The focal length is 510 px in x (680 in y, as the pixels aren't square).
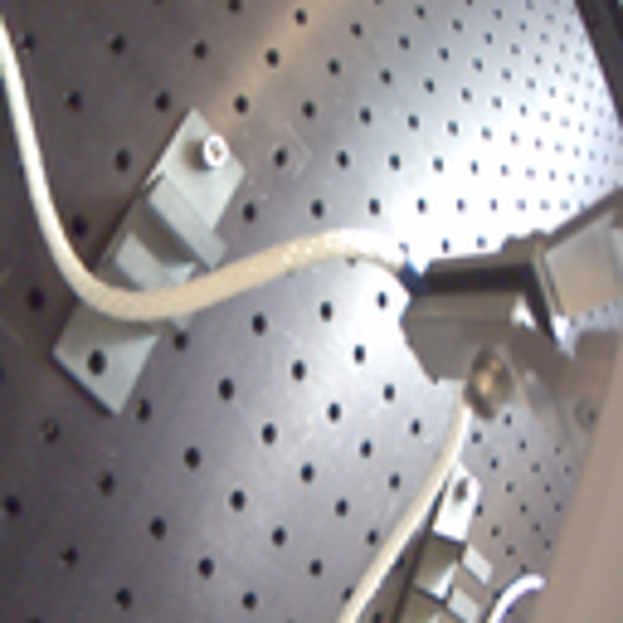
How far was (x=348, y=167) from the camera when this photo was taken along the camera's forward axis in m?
0.235

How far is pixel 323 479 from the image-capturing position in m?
0.223

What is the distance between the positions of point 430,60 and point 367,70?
0.052 m

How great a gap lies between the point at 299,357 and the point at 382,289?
0.053 metres

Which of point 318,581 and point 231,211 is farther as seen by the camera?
point 318,581

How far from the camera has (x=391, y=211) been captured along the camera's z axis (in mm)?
251

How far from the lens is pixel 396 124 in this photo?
25.4cm

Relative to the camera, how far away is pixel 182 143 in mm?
184

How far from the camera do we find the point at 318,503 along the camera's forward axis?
8.73 inches

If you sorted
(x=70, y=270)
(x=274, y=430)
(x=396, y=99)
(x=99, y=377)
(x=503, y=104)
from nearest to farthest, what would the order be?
1. (x=70, y=270)
2. (x=99, y=377)
3. (x=274, y=430)
4. (x=396, y=99)
5. (x=503, y=104)

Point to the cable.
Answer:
[231, 279]

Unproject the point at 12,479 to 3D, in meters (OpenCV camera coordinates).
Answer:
(-0.102, 0.041, 0.148)

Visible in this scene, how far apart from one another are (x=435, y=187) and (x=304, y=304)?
100 mm

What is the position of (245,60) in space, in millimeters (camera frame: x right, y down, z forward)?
(-30, -80, 204)

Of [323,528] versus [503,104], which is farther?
[503,104]

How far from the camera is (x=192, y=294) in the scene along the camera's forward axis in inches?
5.37

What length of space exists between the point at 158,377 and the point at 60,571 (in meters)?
0.065

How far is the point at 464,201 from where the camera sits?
287mm
